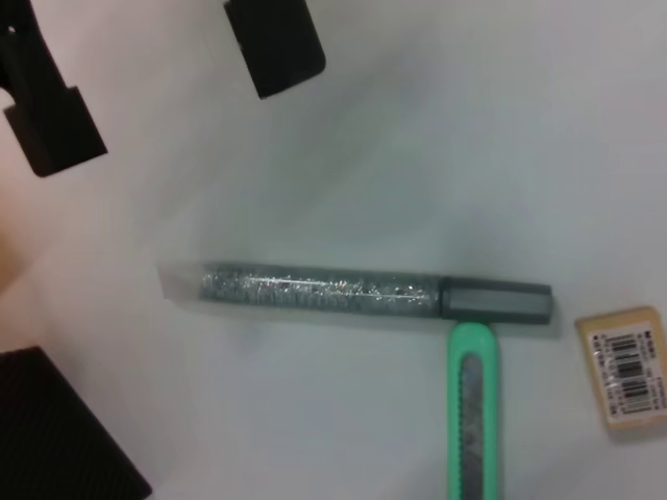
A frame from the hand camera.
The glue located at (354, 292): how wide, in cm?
It measures about 1.4 cm.
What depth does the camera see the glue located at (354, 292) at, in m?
Close to 0.204 m.
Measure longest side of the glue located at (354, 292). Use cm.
I'd say 13.5 cm.
